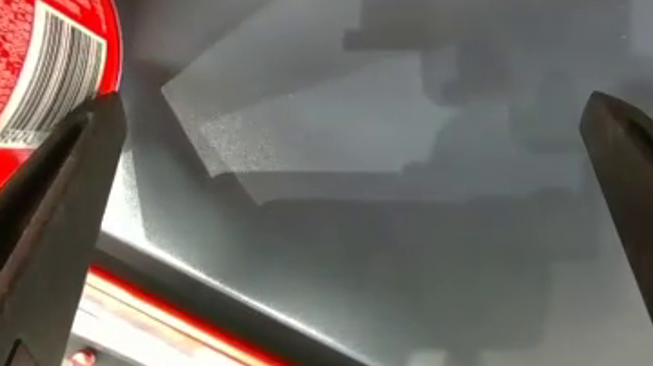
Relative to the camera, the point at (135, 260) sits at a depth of 144 millimetres.
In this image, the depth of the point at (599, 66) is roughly 151 millimetres.
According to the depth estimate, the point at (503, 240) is 148 millimetres from the camera.
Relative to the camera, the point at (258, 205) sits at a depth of 143 millimetres.
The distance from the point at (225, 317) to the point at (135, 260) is 26 millimetres.
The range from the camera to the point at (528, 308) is 149 millimetres.
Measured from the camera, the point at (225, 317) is 145 millimetres away.
